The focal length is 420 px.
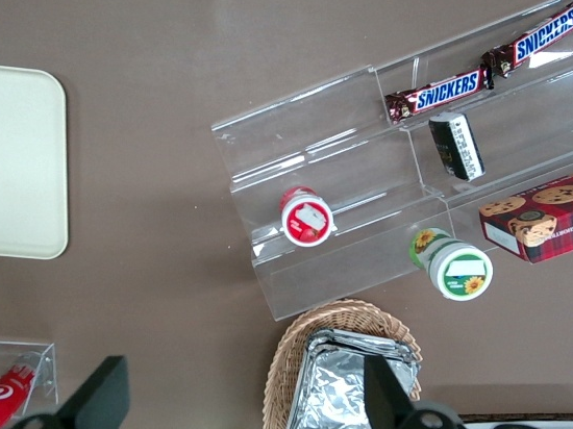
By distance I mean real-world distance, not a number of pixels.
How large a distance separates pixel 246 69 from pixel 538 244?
391 millimetres

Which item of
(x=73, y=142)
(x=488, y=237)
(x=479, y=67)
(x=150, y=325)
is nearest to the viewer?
(x=488, y=237)

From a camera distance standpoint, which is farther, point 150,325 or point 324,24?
point 150,325

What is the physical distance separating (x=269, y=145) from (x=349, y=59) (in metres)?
0.153

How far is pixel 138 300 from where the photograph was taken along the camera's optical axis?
617 millimetres

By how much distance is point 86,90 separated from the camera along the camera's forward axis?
1.787 ft

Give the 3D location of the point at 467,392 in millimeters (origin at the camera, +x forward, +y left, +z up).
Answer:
(679, -292, -288)

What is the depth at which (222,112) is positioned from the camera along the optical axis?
557mm

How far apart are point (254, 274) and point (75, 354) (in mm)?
307

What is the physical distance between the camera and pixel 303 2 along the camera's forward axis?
0.531 meters

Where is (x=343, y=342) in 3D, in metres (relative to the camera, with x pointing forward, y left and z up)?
(0.568, -0.078, -0.175)

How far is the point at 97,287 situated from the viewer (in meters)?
0.610

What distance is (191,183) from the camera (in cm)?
58.1

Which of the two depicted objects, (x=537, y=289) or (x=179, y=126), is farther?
(x=537, y=289)

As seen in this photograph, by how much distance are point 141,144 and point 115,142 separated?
1.38 inches

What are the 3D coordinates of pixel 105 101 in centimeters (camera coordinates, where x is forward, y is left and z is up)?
(54.9, 24.1, 15.1)

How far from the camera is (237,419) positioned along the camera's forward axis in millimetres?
670

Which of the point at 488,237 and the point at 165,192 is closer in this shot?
the point at 488,237

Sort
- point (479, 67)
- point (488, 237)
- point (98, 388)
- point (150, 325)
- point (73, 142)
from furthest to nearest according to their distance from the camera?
1. point (150, 325)
2. point (73, 142)
3. point (479, 67)
4. point (488, 237)
5. point (98, 388)

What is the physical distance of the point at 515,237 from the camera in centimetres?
39.0

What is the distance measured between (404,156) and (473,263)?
0.258m

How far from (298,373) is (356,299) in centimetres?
14.2

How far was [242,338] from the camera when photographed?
0.639 metres
